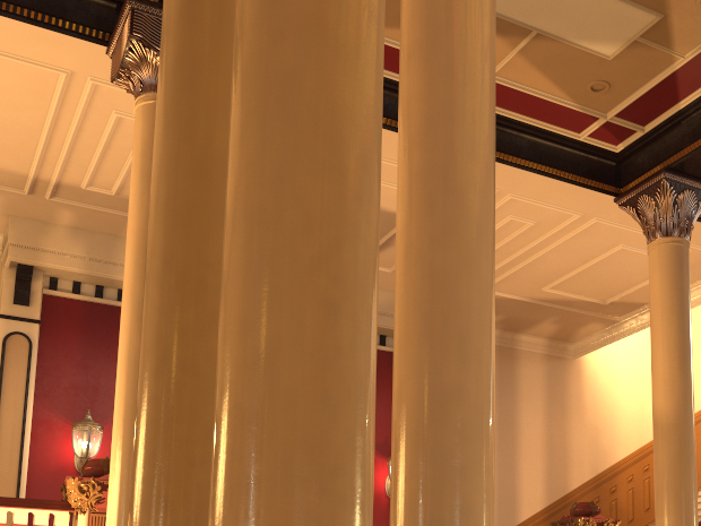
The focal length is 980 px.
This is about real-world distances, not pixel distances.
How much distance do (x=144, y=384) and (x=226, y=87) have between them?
0.92 metres

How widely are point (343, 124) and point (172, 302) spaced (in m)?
0.90

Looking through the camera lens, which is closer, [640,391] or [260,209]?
[260,209]

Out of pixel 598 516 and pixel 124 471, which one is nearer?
pixel 124 471

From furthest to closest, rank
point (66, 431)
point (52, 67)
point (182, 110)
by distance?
point (66, 431) → point (52, 67) → point (182, 110)

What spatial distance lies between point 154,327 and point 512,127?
231 inches

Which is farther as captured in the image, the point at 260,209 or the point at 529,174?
the point at 529,174

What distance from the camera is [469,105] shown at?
358 cm

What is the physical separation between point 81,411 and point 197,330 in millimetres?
8326

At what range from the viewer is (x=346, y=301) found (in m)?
2.17

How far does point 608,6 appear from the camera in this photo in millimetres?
6978

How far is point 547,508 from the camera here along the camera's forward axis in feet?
42.4

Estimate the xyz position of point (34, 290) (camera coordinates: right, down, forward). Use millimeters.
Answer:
(-3236, 337, 10932)

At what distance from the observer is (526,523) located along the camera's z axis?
12.7m

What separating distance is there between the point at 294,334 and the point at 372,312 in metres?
0.22

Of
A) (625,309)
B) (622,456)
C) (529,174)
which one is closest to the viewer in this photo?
(529,174)

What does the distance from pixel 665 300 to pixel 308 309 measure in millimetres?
6599

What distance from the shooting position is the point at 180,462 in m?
2.76

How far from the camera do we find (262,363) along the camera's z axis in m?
2.09

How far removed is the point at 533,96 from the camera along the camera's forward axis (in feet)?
26.4

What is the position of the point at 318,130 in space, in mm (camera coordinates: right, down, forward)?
(-69, -276, 2281)

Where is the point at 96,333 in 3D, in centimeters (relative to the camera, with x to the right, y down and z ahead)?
(-269, 79, 1113)

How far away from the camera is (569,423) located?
1357 cm
